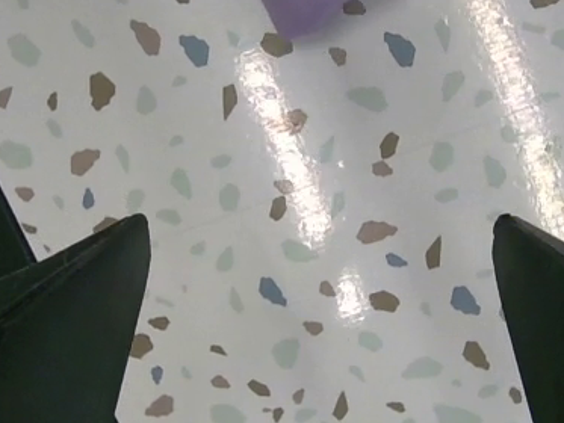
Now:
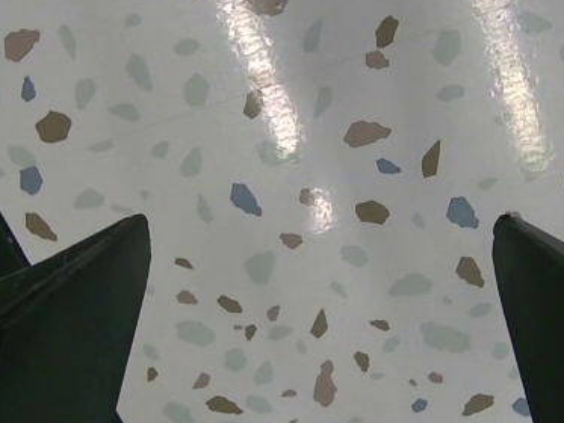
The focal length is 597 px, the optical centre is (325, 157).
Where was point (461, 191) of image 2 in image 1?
[462, 280]
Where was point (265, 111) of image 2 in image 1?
[288, 214]
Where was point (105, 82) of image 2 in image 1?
[152, 191]
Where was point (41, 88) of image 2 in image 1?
[99, 197]
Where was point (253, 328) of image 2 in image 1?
[280, 411]
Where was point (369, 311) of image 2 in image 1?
[386, 394]
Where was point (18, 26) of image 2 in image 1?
[83, 147]
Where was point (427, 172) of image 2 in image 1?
[430, 265]
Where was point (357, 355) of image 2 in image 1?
out of view
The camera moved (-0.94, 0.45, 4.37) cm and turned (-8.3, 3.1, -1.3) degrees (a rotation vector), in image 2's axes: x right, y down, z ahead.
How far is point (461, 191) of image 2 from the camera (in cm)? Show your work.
Match in image 1: (462, 280)
Lens distortion: small
Without the rotation = (462, 280) rotated by (8.3, -3.1, 1.3) degrees = (424, 194)
Parallax in x = 424 − 461 = -37 px
Pixels from centre = 424 − 325 = 99 px
Depth = (focal length × move right − pixels from centre × move ahead) / parallax = (597 × (-0.94) − 99 × 4.37) / (-37) = (-561.18 − 432.63) / (-37) = -993.81 / (-37) = 26.9 cm
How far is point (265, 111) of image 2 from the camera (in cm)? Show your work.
Match in image 1: (288, 214)
Lens distortion: small
Without the rotation = (288, 214) rotated by (8.3, -3.1, 1.3) degrees = (255, 126)
Parallax in y = 126 − 111 = 15 px
Pixels from centre = 126 − 157 = -31 px
Depth = (focal length × move down − pixels from centre × move ahead) / parallax = (597 × 0.45 − (-31) × 4.37) / 15 = (268.65 − (-135.47)) / 15 = 404.12 / 15 = 26.9 cm
